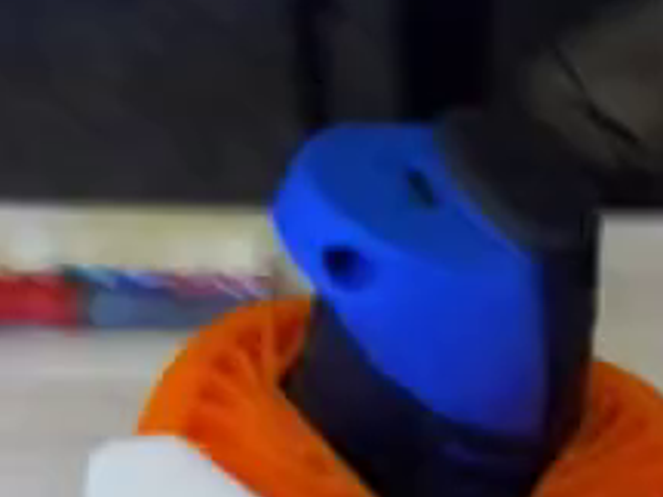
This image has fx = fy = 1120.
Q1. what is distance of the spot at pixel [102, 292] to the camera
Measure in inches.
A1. 27.3in

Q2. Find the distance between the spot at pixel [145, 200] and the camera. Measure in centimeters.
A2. 204.0cm

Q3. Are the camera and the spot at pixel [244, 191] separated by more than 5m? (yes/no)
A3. no

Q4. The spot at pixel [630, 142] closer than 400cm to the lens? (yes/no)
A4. yes

